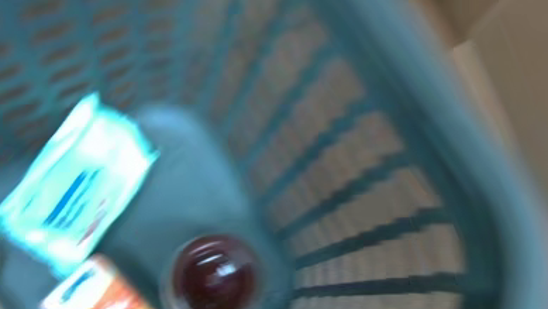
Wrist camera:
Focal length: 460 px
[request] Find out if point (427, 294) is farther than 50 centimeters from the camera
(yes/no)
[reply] No.
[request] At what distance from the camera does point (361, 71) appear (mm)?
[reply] ~231 millimeters.
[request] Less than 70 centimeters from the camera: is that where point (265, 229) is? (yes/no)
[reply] Yes.
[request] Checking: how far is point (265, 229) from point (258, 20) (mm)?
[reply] ~200 millimeters.
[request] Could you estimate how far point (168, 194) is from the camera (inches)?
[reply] ~16.3 inches.
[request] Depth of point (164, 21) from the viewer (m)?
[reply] ~0.325 meters.
